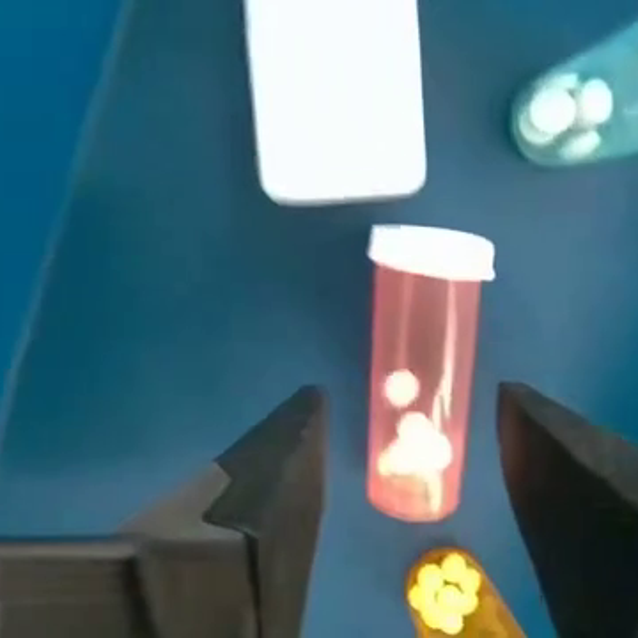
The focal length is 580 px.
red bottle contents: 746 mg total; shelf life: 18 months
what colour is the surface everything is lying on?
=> it's blue.
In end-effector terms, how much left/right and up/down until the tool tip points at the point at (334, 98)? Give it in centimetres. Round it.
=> 2 centimeters to the left; 6 centimeters up.
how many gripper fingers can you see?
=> two
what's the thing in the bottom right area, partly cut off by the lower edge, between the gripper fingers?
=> a pill bottle with yellow pills
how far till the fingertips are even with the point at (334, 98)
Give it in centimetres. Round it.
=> 3 centimeters.
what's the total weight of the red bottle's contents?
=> the red bottle's contents weigh 746 mg in total.
